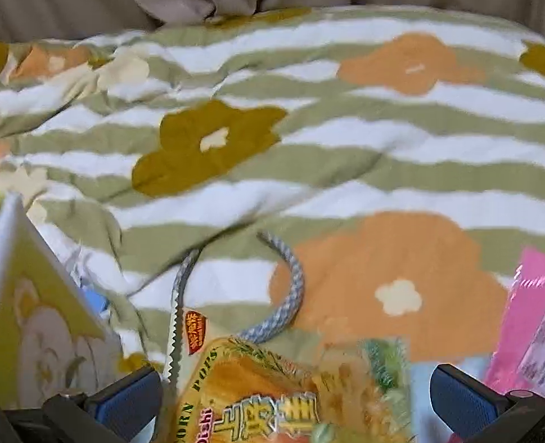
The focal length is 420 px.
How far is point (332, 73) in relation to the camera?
73.7 cm

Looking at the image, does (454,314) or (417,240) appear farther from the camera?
(417,240)

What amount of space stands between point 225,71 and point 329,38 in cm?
22.0

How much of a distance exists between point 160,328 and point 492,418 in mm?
400

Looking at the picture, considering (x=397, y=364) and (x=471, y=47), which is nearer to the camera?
(x=397, y=364)

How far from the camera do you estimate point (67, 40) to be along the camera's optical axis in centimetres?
112.4

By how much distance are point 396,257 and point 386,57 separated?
0.460 metres

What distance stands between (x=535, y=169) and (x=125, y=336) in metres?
0.585

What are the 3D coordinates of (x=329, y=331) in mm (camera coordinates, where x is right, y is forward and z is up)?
(57, 405, -109)

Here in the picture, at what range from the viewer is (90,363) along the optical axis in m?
0.178

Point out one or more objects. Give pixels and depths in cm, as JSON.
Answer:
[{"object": "bedspread", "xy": [357, 149], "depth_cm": 56.4}]

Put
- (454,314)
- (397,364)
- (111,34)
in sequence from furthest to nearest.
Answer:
(111,34), (454,314), (397,364)

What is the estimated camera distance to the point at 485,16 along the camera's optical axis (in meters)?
0.950

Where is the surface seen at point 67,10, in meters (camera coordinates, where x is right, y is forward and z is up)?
(-0.626, 1.057, 0.660)

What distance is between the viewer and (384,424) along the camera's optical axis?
0.133 meters

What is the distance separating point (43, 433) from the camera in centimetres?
7.8

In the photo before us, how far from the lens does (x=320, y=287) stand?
0.441 meters

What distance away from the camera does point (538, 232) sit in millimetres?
451
